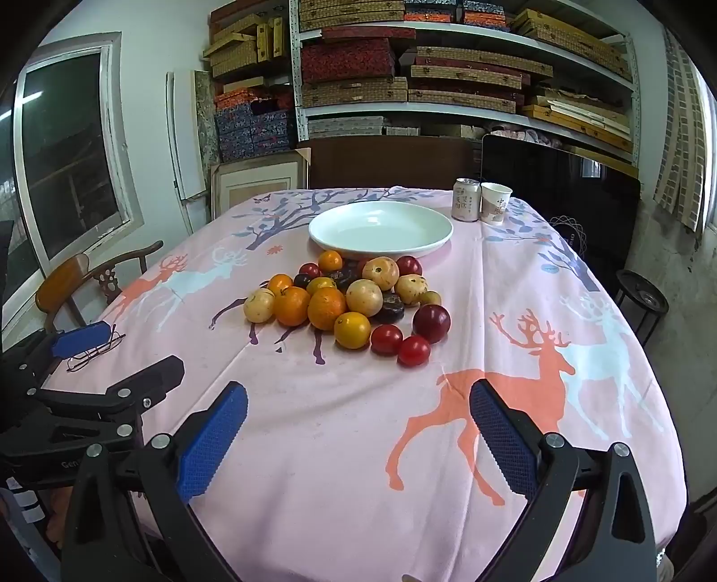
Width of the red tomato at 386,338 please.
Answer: approximately 3.2 cm
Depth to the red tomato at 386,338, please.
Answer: approximately 26.8 cm
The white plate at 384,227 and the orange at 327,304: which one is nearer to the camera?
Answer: the orange
